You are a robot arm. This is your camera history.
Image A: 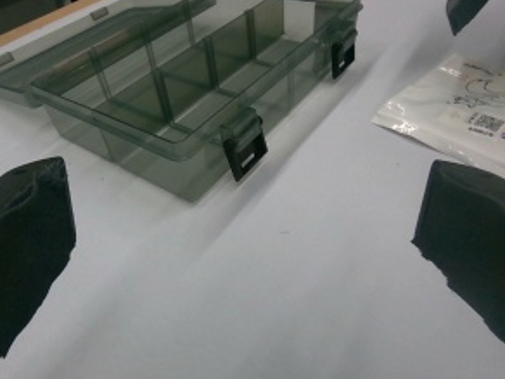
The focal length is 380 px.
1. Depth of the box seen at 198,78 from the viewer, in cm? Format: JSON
{"answer_cm": 25.3}
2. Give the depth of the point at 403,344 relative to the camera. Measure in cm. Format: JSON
{"answer_cm": 14.0}
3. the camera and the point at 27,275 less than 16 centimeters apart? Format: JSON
{"answer": true}
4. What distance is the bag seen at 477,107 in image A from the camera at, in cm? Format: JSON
{"answer_cm": 23.7}
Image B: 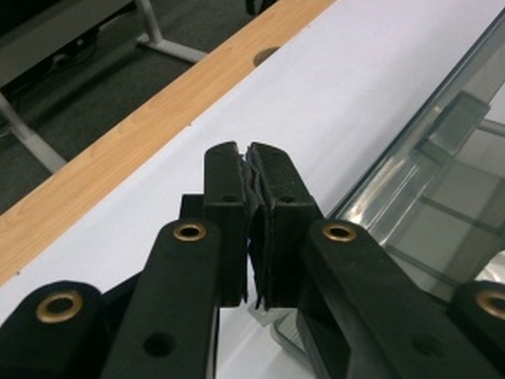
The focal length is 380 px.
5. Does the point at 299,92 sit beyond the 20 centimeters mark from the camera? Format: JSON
{"answer": true}
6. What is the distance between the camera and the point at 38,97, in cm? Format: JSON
{"answer_cm": 168.4}
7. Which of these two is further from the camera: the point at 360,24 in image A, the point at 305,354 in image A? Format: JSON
{"answer": "point at 360,24 in image A"}
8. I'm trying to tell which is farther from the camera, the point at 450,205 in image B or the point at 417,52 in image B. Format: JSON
{"answer": "point at 417,52 in image B"}
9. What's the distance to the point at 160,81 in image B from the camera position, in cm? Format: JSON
{"answer_cm": 161.0}
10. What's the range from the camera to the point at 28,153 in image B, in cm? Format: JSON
{"answer_cm": 144.0}
